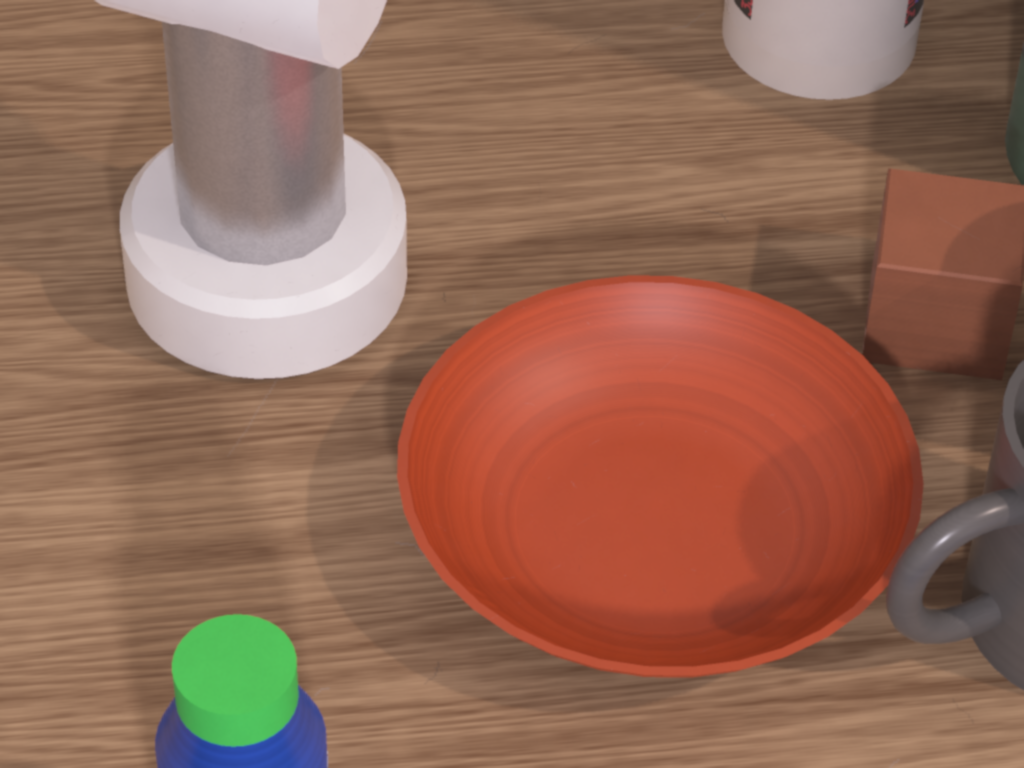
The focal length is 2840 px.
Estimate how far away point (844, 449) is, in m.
0.853
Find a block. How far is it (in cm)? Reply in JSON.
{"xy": [946, 274], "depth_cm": 86.3}
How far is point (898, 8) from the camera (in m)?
0.960
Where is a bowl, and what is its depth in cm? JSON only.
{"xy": [659, 475], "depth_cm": 85.9}
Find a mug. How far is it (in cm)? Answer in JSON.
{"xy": [987, 559], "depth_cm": 80.0}
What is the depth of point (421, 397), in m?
0.843
